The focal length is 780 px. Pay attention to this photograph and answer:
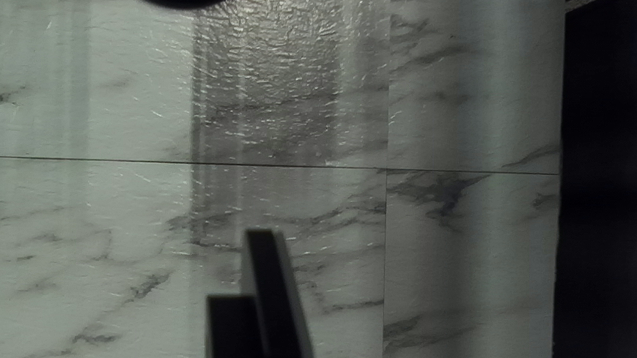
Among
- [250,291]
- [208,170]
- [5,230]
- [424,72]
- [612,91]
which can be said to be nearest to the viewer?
[250,291]

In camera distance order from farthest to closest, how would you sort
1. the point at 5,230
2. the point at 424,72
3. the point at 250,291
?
the point at 424,72 → the point at 5,230 → the point at 250,291

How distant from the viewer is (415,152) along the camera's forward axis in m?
0.65

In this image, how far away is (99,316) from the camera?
0.55 meters

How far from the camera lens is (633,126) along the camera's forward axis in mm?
787

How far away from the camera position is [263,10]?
611 millimetres

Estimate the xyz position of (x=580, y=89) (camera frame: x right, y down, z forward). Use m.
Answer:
(0.252, -0.085, 0.847)

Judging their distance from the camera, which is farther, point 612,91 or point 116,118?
point 612,91

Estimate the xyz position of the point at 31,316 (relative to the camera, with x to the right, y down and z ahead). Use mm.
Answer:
(-204, 98, 527)

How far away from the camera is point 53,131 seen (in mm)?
542

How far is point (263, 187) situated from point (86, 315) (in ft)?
0.55

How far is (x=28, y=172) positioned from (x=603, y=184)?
0.55 meters

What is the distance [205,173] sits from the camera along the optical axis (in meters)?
0.58

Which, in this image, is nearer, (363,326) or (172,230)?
(172,230)

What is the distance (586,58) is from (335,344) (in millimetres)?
412

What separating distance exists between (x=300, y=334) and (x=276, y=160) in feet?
1.63

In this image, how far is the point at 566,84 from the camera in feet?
2.83

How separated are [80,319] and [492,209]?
34.9cm

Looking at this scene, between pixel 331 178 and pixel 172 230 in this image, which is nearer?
pixel 172 230

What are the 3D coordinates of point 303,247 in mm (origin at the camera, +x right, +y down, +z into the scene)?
(-12, 54, 612)

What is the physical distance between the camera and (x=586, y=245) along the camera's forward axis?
0.83 meters

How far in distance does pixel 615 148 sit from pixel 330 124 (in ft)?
1.05

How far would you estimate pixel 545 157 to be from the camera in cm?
70.0
